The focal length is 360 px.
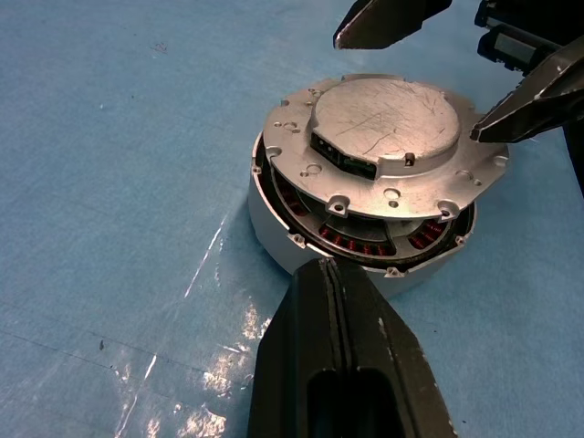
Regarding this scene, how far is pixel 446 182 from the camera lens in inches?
4.35

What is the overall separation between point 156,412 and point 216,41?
7.95 inches

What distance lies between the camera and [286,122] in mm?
124

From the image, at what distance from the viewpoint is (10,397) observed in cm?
10.8

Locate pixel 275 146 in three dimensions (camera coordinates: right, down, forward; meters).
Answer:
(-0.006, -0.025, 0.117)

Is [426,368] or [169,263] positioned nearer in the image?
[426,368]

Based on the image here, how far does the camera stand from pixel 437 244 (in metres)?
0.119

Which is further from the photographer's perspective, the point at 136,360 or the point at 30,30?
the point at 30,30

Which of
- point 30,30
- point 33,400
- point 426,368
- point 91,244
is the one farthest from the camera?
point 30,30

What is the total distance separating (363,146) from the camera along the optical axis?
4.23 inches

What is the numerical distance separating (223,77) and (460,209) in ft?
0.507

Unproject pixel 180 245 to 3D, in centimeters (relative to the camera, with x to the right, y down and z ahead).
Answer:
(-4.4, 0.9, 14.1)

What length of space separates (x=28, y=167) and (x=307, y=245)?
0.125 meters

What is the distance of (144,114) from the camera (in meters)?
0.177

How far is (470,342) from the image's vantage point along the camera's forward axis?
14.5cm

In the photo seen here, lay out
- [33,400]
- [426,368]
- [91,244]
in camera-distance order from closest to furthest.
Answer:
1. [426,368]
2. [33,400]
3. [91,244]

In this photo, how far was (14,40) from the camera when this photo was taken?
184 mm

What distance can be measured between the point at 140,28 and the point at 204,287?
169 millimetres

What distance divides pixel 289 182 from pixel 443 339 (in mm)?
90

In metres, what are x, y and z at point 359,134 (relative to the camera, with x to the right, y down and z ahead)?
(0.020, -0.027, 0.111)

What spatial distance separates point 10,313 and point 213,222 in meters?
0.075

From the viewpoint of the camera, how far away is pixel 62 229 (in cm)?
13.6

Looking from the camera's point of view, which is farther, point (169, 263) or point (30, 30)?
point (30, 30)
